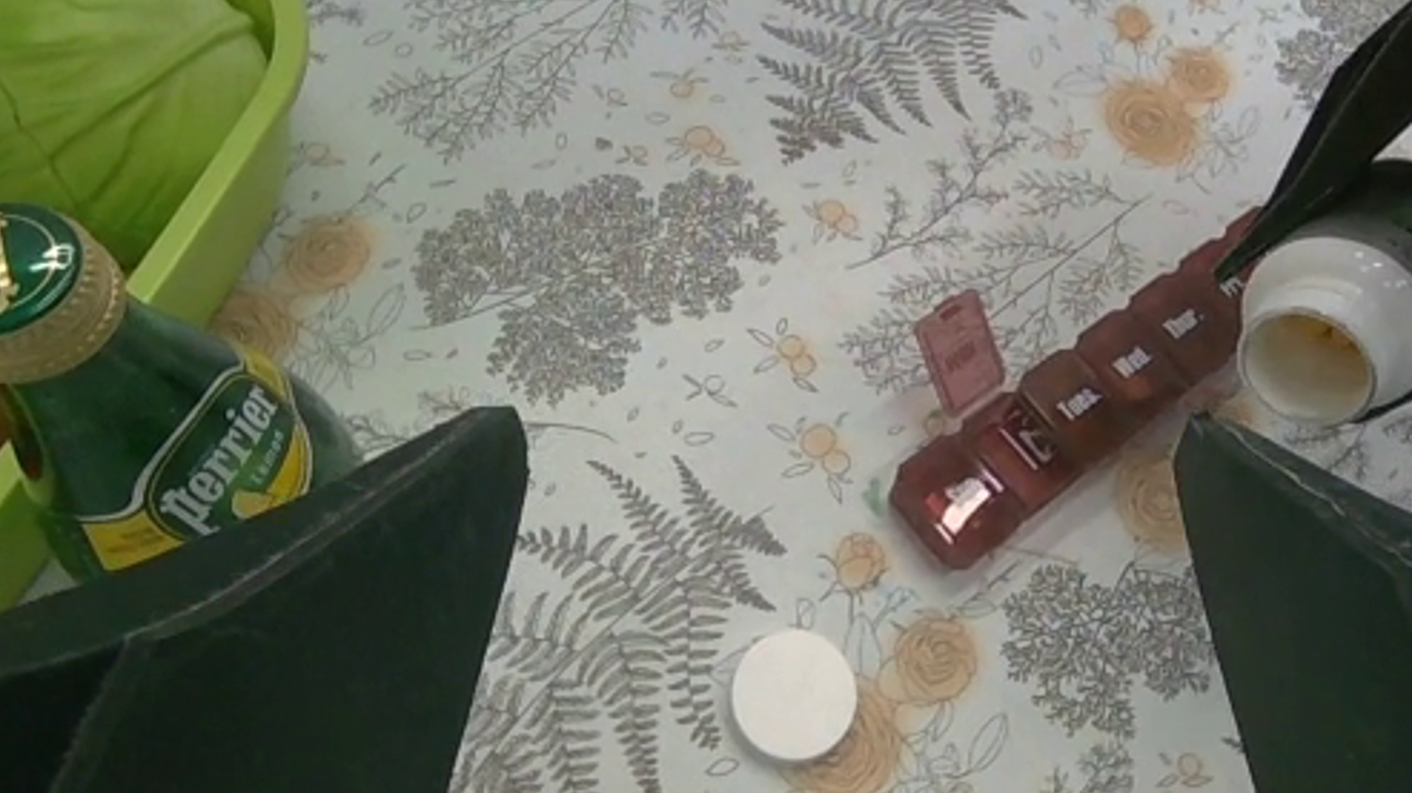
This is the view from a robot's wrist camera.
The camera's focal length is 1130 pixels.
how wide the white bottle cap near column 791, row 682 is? 38 mm
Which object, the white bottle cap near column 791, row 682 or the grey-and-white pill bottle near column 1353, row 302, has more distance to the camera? The white bottle cap
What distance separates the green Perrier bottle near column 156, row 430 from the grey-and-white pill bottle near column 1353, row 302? 265 mm
